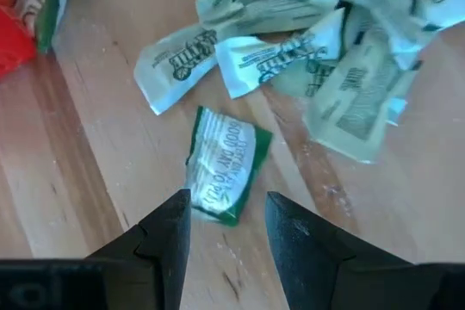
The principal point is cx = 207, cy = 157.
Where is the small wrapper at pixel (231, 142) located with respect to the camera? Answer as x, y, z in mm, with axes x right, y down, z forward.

(11, -7, 133)

